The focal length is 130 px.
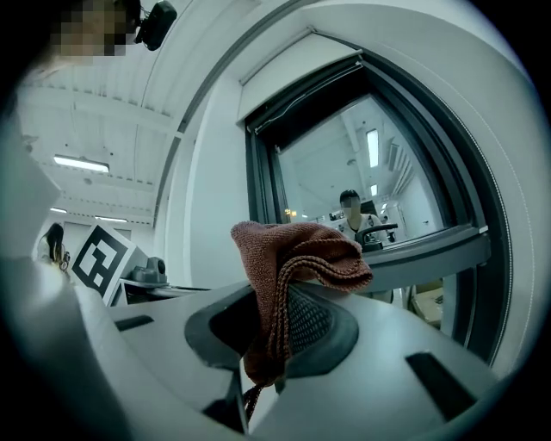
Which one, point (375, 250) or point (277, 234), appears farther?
point (375, 250)

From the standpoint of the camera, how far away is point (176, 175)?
1088mm

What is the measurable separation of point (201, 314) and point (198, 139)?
0.631 meters

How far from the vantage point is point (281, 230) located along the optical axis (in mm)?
104

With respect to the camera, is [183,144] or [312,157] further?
[312,157]

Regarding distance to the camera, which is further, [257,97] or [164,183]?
[164,183]

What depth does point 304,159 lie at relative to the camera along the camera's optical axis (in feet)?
8.091

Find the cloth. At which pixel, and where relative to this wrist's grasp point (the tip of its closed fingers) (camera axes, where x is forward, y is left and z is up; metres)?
(293, 257), offset (-0.006, -0.020, 0.021)

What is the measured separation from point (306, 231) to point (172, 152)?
2.313 meters

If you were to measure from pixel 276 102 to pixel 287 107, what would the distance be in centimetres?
6.5

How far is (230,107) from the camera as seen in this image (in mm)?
611

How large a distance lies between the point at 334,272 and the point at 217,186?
45.6 cm

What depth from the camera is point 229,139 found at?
0.546 m

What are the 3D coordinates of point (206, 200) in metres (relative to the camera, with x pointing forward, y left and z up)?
(0.387, 0.228, 0.056)

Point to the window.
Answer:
(379,171)

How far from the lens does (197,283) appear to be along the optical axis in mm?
297

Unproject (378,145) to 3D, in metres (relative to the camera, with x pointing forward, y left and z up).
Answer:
(1.709, -1.727, 1.235)

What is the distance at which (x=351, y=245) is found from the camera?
99 millimetres

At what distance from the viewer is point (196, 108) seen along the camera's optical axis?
100.8 centimetres
